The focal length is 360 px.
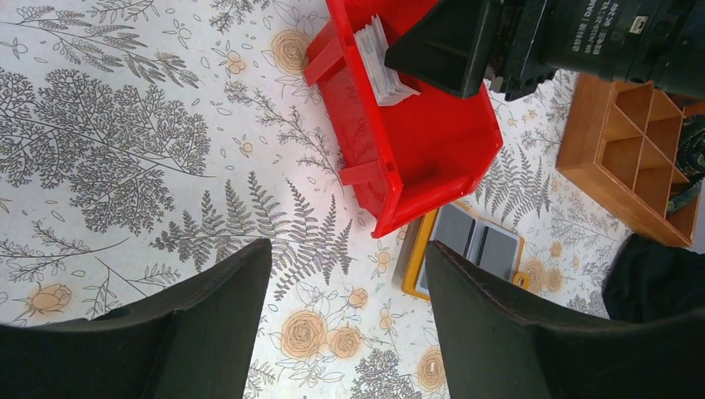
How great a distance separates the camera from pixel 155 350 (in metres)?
0.06

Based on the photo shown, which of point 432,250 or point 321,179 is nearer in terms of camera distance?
point 432,250

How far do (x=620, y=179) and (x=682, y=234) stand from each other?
0.15 meters

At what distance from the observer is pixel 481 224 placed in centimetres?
37.8

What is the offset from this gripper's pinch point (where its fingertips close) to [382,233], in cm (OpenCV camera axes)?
(2.5, 0.7, 15.3)

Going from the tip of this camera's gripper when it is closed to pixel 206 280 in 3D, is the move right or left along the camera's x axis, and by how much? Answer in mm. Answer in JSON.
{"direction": "left", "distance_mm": 39}

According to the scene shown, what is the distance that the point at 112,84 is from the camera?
0.24 m

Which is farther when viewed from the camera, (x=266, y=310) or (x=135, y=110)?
(x=266, y=310)

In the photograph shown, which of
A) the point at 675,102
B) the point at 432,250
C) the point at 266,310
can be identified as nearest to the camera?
the point at 432,250

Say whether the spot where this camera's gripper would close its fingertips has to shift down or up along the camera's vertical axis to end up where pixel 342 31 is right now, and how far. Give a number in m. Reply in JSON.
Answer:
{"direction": "up", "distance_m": 0.133}

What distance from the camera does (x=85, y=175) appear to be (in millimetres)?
233

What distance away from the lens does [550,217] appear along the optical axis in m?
0.45

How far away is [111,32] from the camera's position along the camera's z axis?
0.24m

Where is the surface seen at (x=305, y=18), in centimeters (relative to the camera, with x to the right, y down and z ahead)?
(-4.2, -16.0, 30.7)

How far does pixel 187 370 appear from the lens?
76 millimetres

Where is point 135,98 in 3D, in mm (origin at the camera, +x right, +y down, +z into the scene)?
(-153, -73, 248)

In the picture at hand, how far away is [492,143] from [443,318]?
0.22 meters

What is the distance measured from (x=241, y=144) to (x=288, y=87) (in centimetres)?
6.3

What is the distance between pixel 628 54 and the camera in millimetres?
171

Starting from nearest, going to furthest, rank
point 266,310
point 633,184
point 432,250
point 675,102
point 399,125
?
point 432,250 < point 266,310 < point 399,125 < point 633,184 < point 675,102

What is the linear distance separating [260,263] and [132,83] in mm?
195

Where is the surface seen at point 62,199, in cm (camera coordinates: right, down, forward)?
(-18.7, -0.3, 22.7)

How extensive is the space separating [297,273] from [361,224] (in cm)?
7.2

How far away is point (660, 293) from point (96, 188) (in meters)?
0.67

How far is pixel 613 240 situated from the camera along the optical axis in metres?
0.51

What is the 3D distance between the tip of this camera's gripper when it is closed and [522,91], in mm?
157

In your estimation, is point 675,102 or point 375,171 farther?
point 675,102
